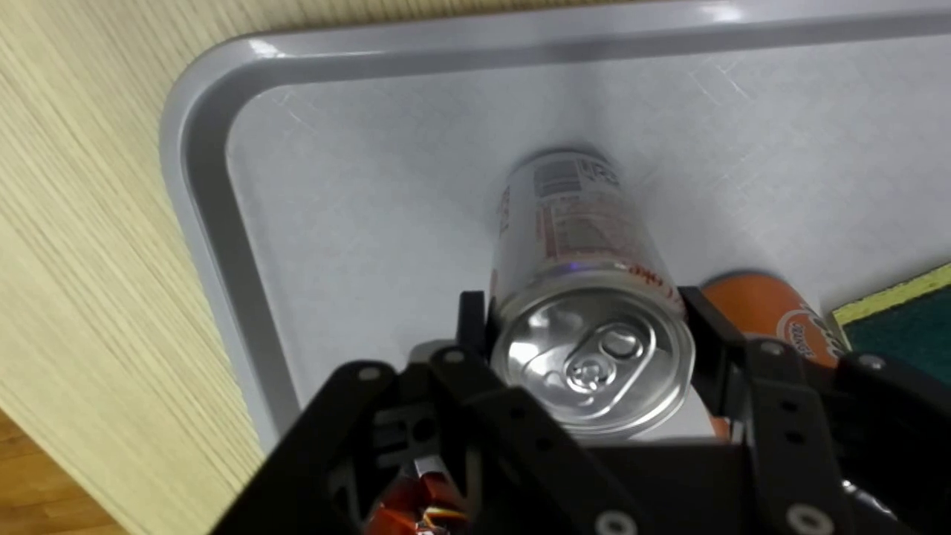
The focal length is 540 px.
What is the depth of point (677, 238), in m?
0.23
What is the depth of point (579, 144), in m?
0.22
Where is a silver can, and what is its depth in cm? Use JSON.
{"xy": [592, 348], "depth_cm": 14.5}
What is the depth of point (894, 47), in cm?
19.2
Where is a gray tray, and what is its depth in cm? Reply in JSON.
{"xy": [348, 134], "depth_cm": 22.0}
